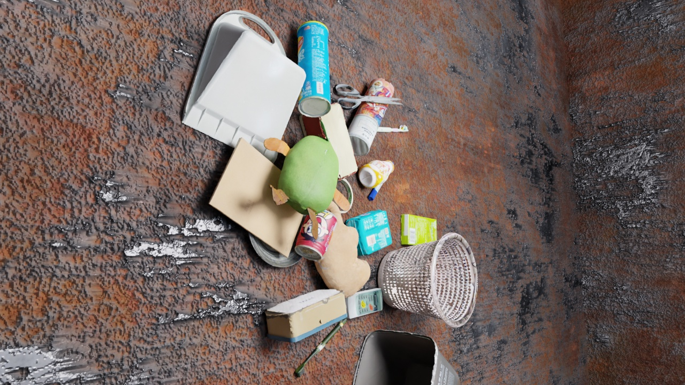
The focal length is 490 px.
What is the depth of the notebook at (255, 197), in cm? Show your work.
Edges: (224, 169), (300, 222)
Actual size parallel to the image plane ≈ 18.2 cm
Size in pixels = √((300 - 224)² + (222 - 169)²) = 93 px
Depth = focal length × actual size / size in pixels = 490 × 18.2 / 93 = 95.9 cm
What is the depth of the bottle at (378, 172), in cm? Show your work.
Edges: (359, 181), (393, 163)
Actual size parallel to the image plane ≈ 9.8 cm
Size in pixels = √((393 - 359)² + (181 - 163)²) = 38 px
Depth = focal length × actual size / size in pixels = 490 × 9.8 / 38 = 126.4 cm
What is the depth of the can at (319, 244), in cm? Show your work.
Edges: (326, 210), (308, 259)
Actual size parallel to the image plane ≈ 11.0 cm
Size in pixels = √((326 - 308)² + (259 - 210)²) = 52 px
Depth = focal length × actual size / size in pixels = 490 × 11.0 / 52 = 103.7 cm
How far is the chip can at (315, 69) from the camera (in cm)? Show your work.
Edges: (313, 20), (314, 117)
Actual size parallel to the image plane ≈ 21.0 cm
Size in pixels = √((314 - 313)² + (117 - 20)²) = 97 px
Depth = focal length × actual size / size in pixels = 490 × 21.0 / 97 = 106.1 cm
